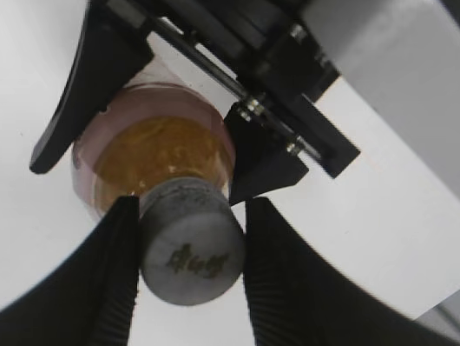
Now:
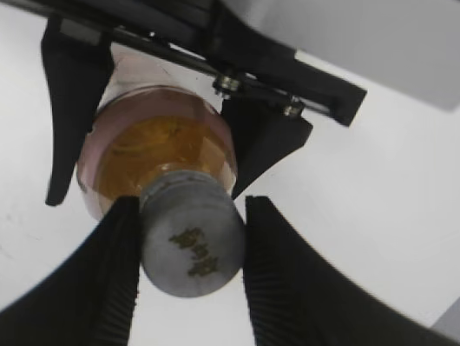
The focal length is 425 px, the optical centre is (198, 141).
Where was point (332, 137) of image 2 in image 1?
hidden
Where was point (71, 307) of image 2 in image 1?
on the gripper
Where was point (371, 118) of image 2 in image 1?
hidden
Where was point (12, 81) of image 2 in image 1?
[9, 30]
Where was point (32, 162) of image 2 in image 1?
[2, 118]
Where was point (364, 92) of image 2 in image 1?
[358, 152]
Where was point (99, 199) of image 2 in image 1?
[96, 181]
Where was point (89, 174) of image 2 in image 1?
[93, 154]
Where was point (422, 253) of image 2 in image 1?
hidden
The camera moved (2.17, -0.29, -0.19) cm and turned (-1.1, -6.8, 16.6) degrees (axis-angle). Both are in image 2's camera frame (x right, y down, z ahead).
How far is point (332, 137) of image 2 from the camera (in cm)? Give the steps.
In image 1: hidden, so can't triangulate
Depth ≈ 36.6 cm
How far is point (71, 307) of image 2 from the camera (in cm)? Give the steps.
In image 1: it moves with the camera, so can't triangulate
Depth ≈ 7.0 cm
